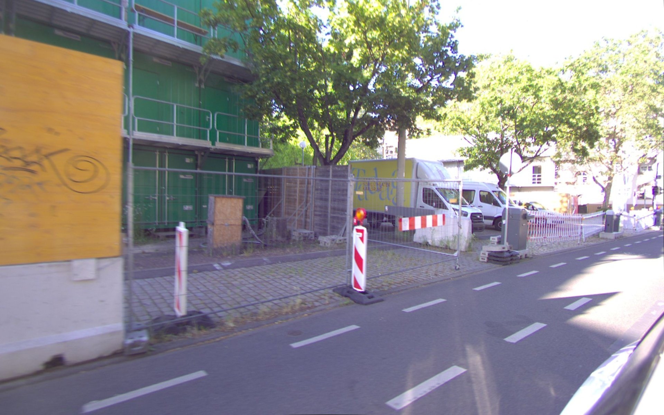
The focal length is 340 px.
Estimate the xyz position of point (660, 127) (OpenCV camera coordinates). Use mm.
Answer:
(34750, -7599, 35849)

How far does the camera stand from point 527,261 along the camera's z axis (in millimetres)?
9297

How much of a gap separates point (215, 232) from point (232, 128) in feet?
18.2

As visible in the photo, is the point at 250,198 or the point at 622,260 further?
the point at 250,198

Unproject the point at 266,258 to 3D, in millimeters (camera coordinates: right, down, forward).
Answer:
(-1510, 1306, 8548)

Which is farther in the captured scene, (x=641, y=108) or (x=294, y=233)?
(x=641, y=108)

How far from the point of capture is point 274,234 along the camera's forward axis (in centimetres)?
1137

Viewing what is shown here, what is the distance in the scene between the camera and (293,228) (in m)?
12.1

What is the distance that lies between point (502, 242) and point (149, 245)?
1027 centimetres

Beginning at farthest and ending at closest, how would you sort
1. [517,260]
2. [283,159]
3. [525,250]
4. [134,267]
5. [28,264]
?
[283,159], [525,250], [517,260], [134,267], [28,264]

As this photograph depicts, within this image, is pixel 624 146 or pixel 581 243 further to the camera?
pixel 624 146

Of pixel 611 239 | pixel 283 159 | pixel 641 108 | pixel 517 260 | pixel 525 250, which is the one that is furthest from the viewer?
pixel 641 108

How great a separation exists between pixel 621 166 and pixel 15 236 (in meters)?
61.3

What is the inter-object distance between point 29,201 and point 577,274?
9.55 metres

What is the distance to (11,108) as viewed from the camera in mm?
3146

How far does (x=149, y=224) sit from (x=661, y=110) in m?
49.2

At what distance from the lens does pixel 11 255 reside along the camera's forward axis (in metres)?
3.21

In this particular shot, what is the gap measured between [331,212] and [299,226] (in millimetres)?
1983

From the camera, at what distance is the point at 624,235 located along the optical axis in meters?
17.7

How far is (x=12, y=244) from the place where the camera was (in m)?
3.21

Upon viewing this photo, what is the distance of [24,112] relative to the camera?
10.5 feet

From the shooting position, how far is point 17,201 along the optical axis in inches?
127

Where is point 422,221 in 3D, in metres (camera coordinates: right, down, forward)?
(2.03, 0.36, 7.33)
